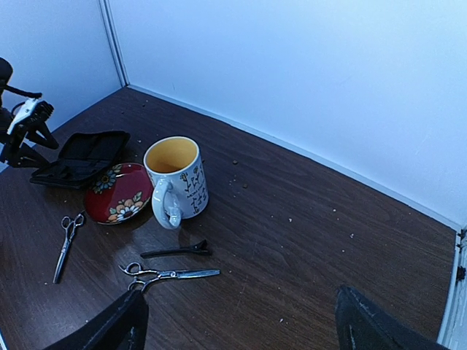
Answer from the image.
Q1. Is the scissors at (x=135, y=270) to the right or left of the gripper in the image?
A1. left

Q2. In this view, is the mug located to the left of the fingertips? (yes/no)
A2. Yes.

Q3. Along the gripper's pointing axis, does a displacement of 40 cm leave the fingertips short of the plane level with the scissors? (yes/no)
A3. No.

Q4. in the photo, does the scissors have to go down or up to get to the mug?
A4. up

